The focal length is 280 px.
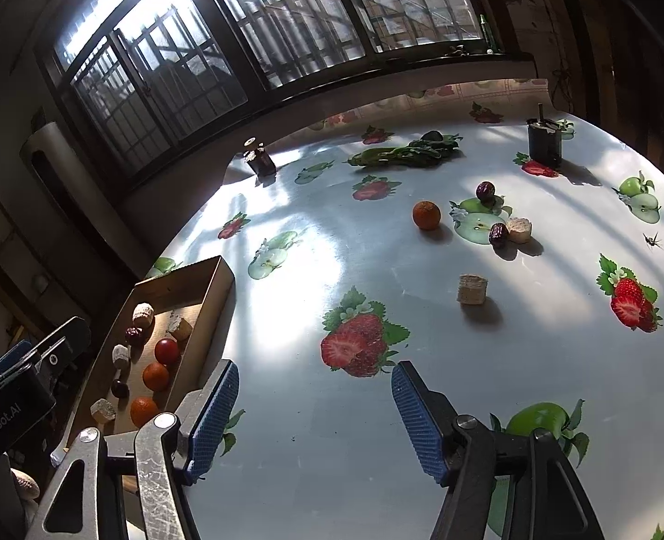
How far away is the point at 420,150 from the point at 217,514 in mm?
514

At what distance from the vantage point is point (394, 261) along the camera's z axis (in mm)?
283

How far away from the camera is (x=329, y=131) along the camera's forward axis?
0.654m

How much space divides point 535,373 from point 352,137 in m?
0.625

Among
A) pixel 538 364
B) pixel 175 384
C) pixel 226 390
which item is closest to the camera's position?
pixel 226 390

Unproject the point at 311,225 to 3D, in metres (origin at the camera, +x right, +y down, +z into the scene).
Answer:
(-0.029, -0.064, 0.396)

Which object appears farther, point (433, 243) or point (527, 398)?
point (433, 243)

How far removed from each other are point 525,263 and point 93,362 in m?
1.960

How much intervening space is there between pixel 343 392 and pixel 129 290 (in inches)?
82.67

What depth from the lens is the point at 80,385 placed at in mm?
1056

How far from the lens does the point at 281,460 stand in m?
0.170

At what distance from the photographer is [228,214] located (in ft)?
1.865

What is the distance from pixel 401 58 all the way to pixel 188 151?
1.230m

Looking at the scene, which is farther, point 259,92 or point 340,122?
point 259,92

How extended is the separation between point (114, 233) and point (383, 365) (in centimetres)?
203.9

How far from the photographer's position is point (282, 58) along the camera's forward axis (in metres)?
1.124

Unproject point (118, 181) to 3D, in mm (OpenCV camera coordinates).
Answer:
(-1594, -713, 1618)

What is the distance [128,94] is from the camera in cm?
121.1

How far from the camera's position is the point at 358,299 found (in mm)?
263

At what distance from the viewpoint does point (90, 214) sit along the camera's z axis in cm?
132.4

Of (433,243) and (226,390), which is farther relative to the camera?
(433,243)

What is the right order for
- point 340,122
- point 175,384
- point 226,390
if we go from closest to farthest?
point 226,390 → point 175,384 → point 340,122

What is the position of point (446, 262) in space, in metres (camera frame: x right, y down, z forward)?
(0.110, -0.008, 0.256)
